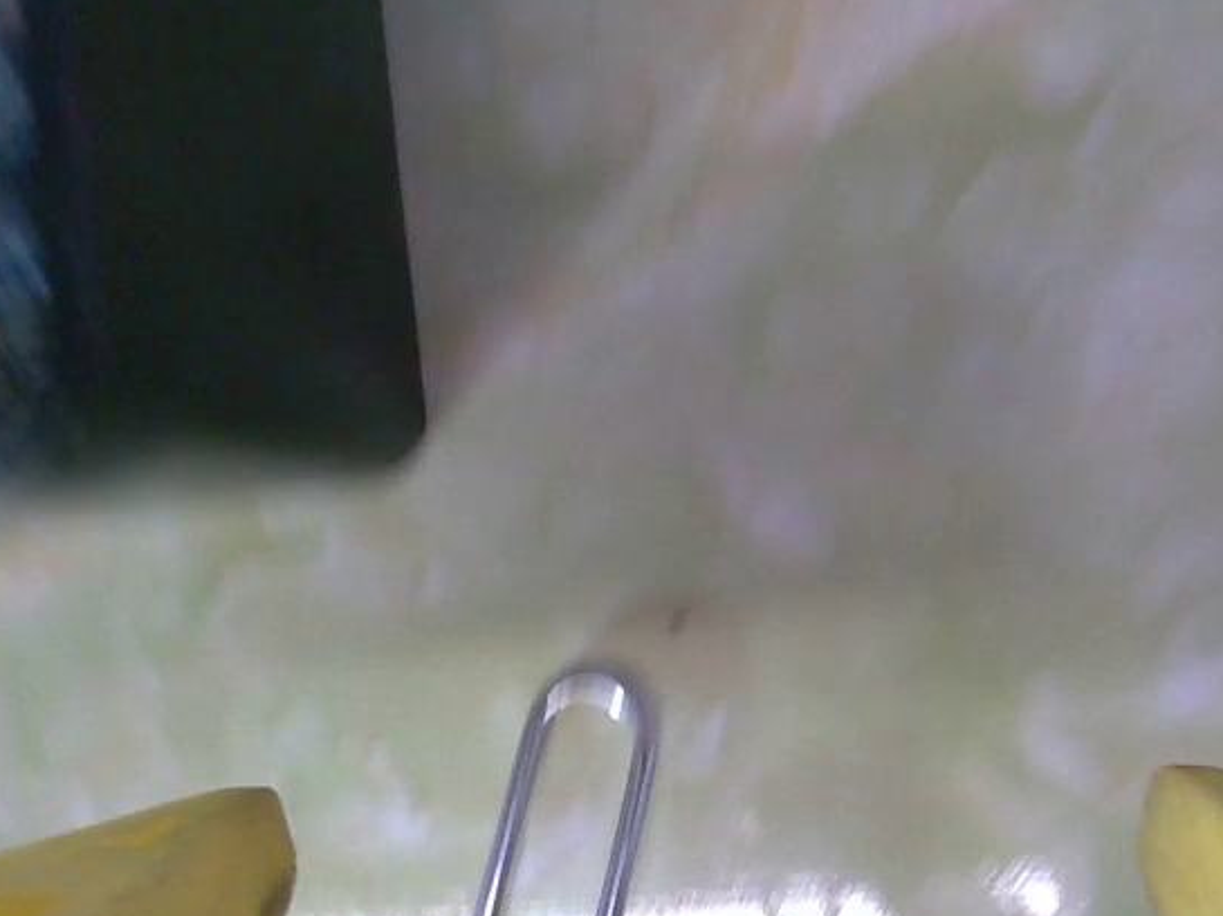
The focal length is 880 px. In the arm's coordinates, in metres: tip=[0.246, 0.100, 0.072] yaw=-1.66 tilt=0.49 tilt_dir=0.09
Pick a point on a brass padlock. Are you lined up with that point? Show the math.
Brass padlock: at (589, 685)
Going straight down, the gripper lands at: (747, 701)
Error right in the image ~ -0.028 m
Error up in the image ~ 0.003 m
Image right, in the arm's axes = (cos(yaw), sin(yaw)) = (cos(-1.66), sin(-1.66)) = (-0.089, -0.996)
Image up, in the arm's axes = (-sin(yaw), cos(yaw)) = (0.996, -0.089)
Move = error right * image right + error up * image up = -0.028 * (-0.089, -0.996) + 0.003 * (0.996, -0.089) = (0.005, 0.028) m
Goal = tip + move = (0.246, 0.100) + (0.005, 0.028) = (0.251, 0.128) m
Distance to move = sqrt(0.005**2 + 0.028**2) = 0.028 m
Lined up (within 0.02 m)? 0.028 >= 0.02, so no
